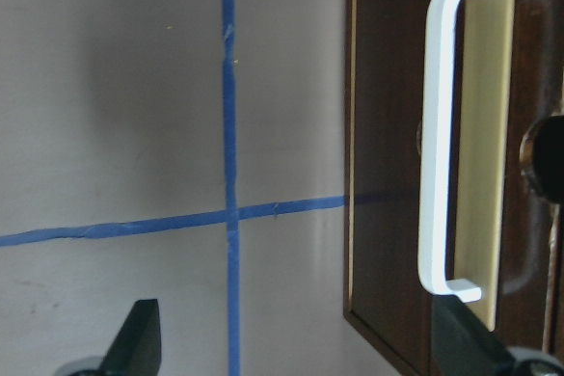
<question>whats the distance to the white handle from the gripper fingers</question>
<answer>About 15.8 centimeters.</answer>
